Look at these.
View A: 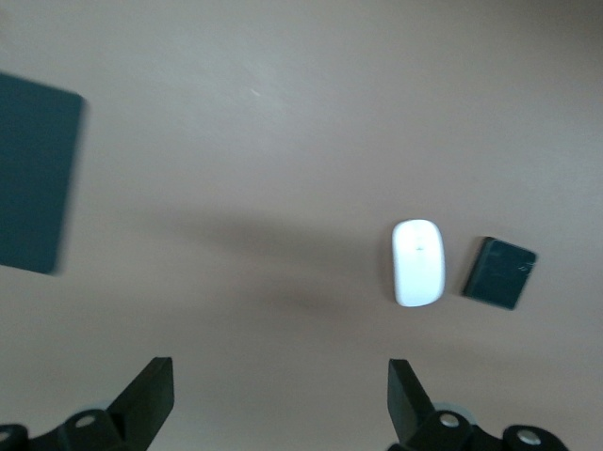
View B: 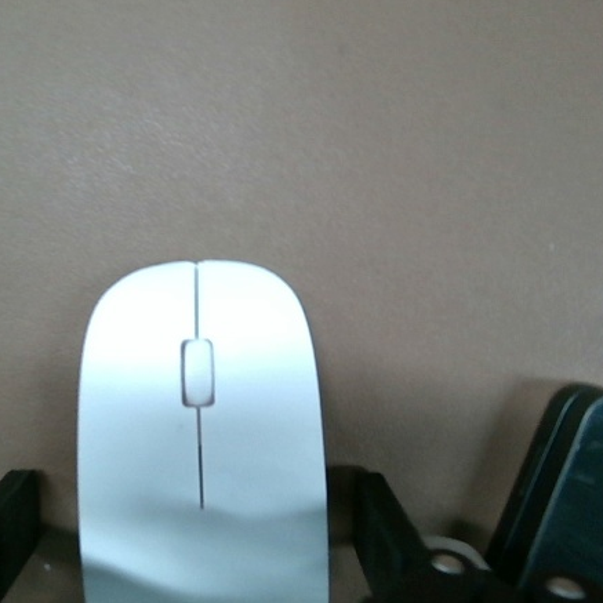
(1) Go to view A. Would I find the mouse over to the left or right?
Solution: Right
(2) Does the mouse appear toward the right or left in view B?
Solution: Left
